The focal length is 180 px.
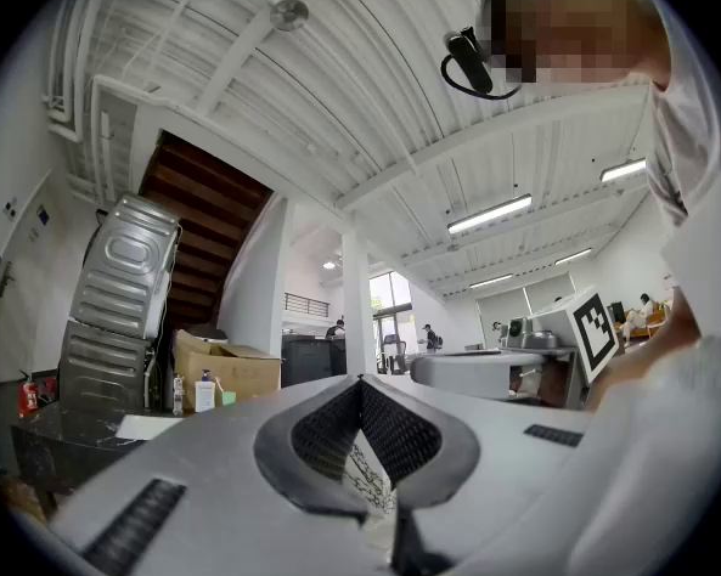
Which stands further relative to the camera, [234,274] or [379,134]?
[234,274]

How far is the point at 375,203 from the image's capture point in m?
2.32

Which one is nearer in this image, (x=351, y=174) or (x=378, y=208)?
(x=351, y=174)

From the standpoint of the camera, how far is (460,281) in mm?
4736

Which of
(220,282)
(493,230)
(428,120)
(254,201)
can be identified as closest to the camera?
(428,120)

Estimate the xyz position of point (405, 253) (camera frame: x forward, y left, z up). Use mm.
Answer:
(3589, -908, 696)

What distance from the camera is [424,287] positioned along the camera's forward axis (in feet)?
15.72

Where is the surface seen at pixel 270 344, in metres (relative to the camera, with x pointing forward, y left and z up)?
(1.263, 0.670, -0.428)

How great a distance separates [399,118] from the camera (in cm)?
128.0

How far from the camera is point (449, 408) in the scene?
0.06m

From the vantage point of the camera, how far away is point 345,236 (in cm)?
240.1

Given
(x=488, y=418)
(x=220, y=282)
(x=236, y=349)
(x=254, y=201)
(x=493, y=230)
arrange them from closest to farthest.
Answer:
(x=488, y=418), (x=236, y=349), (x=254, y=201), (x=220, y=282), (x=493, y=230)

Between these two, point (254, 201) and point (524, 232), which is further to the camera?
point (524, 232)

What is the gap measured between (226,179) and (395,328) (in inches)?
198.37

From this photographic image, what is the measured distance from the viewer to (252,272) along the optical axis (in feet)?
6.14

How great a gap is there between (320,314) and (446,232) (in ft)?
11.58

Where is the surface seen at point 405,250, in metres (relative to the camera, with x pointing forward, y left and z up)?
(3.510, -0.889, 0.730)

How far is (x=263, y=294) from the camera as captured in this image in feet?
5.03

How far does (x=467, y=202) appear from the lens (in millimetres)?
2271

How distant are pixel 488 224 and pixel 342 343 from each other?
3110mm

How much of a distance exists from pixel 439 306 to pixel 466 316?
94.9 cm

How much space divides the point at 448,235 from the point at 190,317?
415.4 centimetres

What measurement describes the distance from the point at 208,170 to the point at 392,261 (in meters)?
2.97
